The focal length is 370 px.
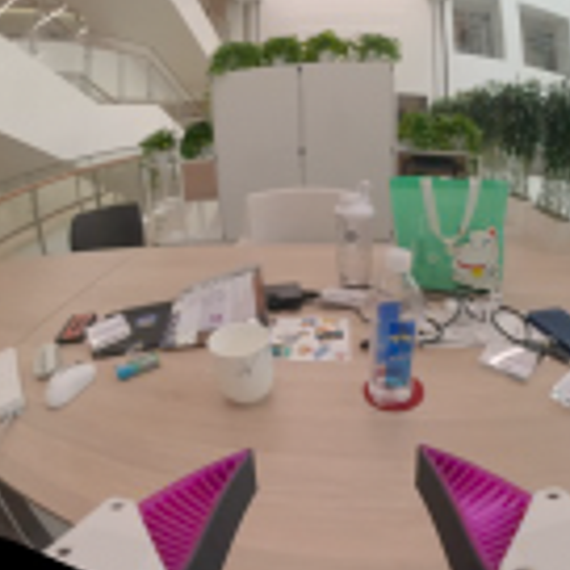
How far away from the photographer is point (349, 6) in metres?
6.00

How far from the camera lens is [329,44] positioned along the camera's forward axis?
8.581ft

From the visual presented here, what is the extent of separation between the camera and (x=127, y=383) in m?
0.57

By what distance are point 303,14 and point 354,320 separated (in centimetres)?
813.5

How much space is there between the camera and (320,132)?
286.4cm

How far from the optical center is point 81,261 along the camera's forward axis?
1287 millimetres

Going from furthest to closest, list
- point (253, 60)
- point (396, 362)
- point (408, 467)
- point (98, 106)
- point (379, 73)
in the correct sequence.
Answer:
point (98, 106) > point (253, 60) > point (379, 73) > point (396, 362) > point (408, 467)

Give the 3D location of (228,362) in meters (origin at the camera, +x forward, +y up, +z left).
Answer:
(0.460, -0.098, 0.074)

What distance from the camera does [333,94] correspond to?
8.904 ft

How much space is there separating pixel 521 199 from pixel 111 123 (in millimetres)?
5578

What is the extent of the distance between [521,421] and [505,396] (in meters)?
0.06

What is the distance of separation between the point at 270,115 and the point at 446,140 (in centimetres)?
149.3

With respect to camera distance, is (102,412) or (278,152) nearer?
(102,412)

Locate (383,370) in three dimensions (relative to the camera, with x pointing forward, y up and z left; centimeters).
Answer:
(45.2, -11.1, -12.6)

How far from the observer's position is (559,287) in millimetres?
773

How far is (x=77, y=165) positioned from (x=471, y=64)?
703.6 centimetres

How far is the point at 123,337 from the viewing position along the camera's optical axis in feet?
2.26

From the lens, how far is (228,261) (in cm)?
108.7

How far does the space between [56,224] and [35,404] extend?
459.6cm

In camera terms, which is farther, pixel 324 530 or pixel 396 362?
pixel 396 362

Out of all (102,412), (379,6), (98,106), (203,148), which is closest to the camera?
(102,412)

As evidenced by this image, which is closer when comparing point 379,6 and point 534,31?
point 534,31

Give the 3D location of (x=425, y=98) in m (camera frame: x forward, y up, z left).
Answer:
(6.397, 3.895, -2.708)
